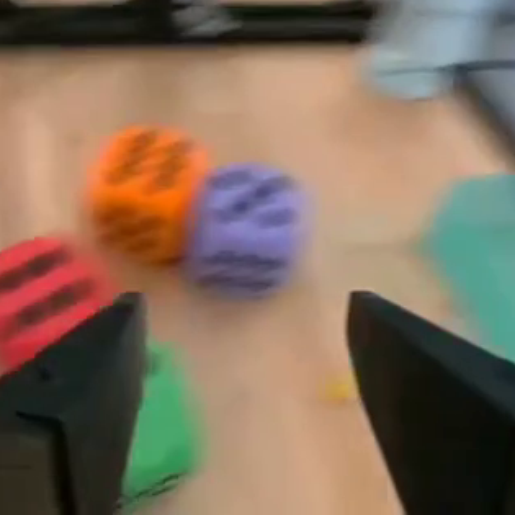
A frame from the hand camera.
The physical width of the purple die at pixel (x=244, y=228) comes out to 8.1 cm.
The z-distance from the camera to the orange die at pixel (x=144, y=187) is 39.7 cm.
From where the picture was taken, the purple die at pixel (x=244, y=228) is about 38.5 cm away.
